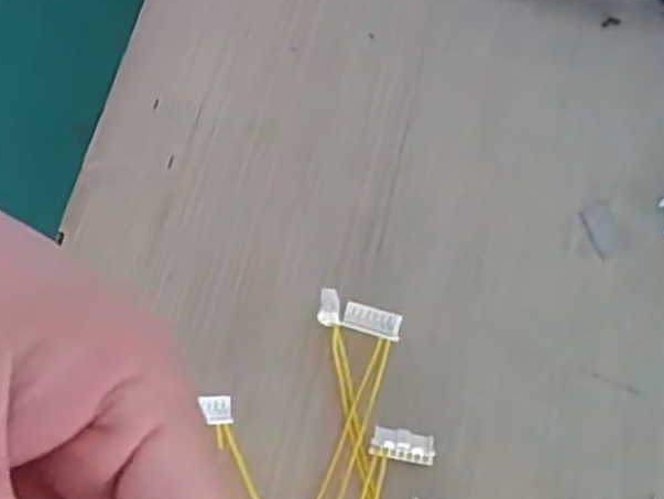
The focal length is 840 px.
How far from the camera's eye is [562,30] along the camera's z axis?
34.4 cm

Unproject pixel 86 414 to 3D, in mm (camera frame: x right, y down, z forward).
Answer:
(-44, 29, 149)

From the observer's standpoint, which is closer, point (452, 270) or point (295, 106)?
point (452, 270)

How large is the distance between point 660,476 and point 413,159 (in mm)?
138

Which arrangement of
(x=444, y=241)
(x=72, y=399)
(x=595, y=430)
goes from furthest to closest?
1. (x=444, y=241)
2. (x=595, y=430)
3. (x=72, y=399)

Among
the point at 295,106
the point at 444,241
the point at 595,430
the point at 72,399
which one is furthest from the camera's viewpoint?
the point at 295,106

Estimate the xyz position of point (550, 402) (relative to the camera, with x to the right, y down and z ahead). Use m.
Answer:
(0.071, 0.050, 0.278)

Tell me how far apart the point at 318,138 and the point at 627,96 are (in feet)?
0.40

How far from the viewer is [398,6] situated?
362mm

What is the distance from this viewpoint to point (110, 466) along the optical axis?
0.15m

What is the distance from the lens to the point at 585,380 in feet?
0.92

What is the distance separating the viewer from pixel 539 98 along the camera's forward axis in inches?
12.90

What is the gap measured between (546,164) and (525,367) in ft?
0.26

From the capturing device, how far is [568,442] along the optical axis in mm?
273

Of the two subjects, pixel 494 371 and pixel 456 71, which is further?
pixel 456 71

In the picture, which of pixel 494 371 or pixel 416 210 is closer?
pixel 494 371

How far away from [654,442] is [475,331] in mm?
66

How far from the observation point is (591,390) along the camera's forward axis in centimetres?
28.0

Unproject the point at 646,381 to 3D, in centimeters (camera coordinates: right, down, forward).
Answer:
(10.4, 4.4, 28.1)

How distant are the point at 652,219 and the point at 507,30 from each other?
99 millimetres

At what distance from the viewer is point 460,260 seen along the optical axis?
302mm

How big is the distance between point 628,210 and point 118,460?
0.22 m

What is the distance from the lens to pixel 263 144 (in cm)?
33.1
